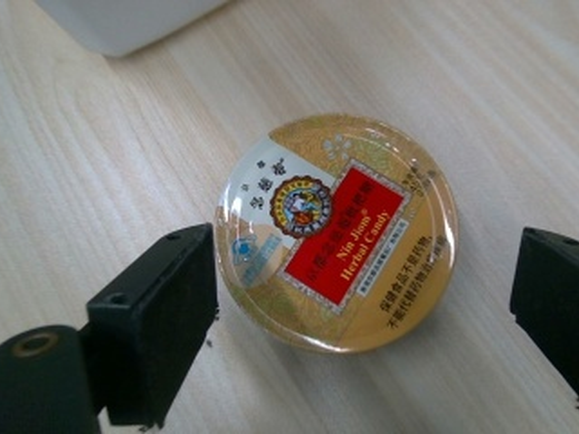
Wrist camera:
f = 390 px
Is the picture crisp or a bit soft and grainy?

A bit soft and grainy

what is distance of the spot at (180, 324) to the camera
In cm, please.

7.9

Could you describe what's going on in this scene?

A round, mostly gold tin of Nin Jiom Herbal Candy sits on a light wood-grain surface. Black gripper fingers reach in from the left and right edges, and part of a pale, smooth object shows at the top left.

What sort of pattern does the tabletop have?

Pale wood grain

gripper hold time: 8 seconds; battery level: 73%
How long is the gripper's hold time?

The gripper's hold time is 8 seconds.

Could you work out the distance between the spot at (15, 158) and the spot at (259, 22) (cm)?

10.3

How much extra depth does the spot at (554, 205) have over the spot at (120, 395) (cm)?

6.4

Pick the nearer of the spot at (259, 22) and the tin at pixel (337, 232).

tin at pixel (337, 232)

